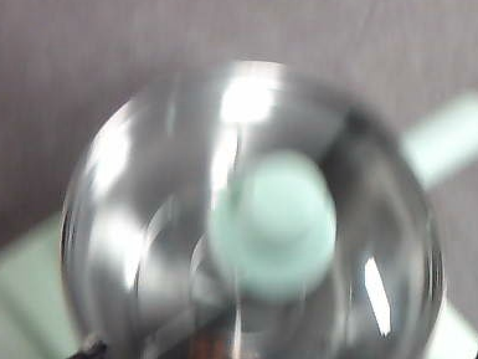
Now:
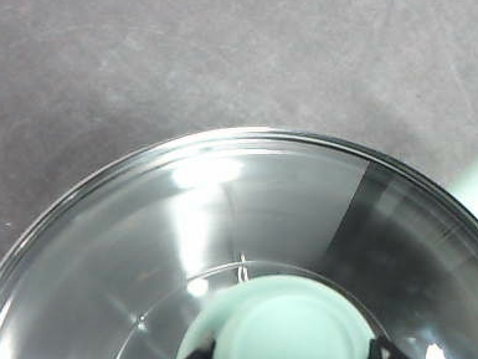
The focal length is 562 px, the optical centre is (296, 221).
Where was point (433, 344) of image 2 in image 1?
[371, 241]
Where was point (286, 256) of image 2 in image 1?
hidden
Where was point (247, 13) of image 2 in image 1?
out of view
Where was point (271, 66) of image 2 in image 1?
[270, 40]
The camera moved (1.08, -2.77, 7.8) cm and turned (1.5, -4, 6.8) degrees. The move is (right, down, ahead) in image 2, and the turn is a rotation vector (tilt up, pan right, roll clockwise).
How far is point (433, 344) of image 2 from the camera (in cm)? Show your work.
Match in image 1: (371, 241)
Lens distortion: small
Without the rotation = (371, 241) rotated by (-1.5, 4, -6.8) degrees = (414, 245)
Disparity in y = 245 - 344 = -99 px
Pixels from centre = 245 - 221 = 24 px
Depth = (focal length * move down - pixels from centre * move ahead) / disparity = (562 * (-2.77) - 24 * 7.8) / (-99) = (-1556.74 - 187.2) / (-99) = -1743.94 / (-99) = 17.6 cm
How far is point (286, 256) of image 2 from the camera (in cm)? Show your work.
Match in image 1: hidden, so can't triangulate
Depth ~ 20.1 cm
